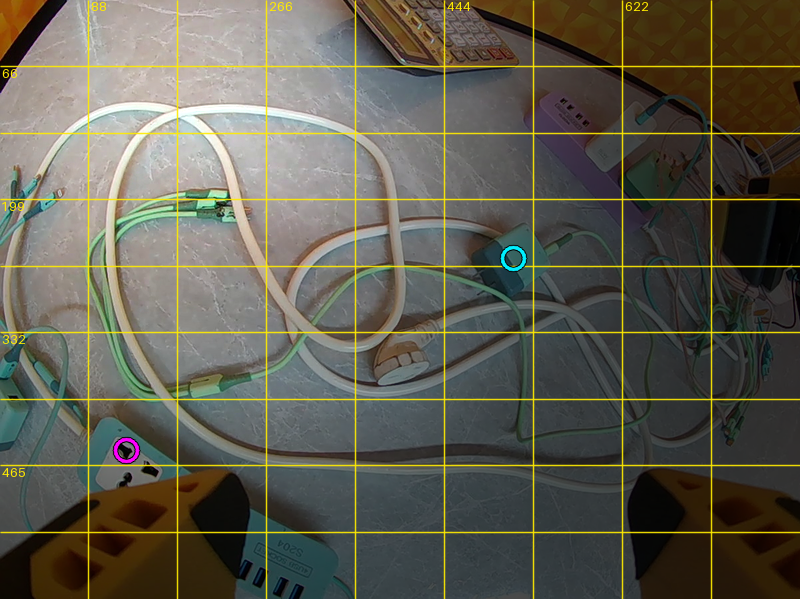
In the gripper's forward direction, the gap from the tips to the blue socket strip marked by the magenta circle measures 73mm.
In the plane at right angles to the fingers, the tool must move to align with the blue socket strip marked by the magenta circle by 163mm to the left and 94mm down.
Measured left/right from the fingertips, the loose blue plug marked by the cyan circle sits 77mm to the right.
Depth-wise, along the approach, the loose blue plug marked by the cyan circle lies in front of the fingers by 227mm.
